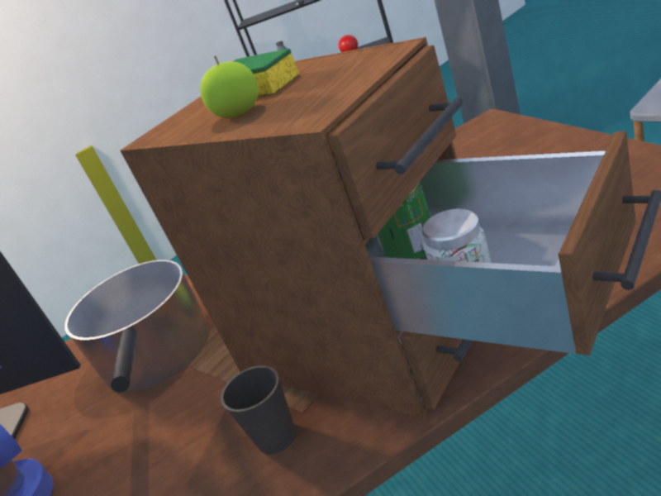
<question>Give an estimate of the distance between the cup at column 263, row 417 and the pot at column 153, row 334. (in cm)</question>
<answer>It's about 28.9 cm.</answer>
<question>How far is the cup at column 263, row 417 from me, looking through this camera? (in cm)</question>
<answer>The camera is 73.8 cm from the cup at column 263, row 417.</answer>
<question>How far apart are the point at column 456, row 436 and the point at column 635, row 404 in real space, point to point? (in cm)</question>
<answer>Close to 48.7 cm.</answer>
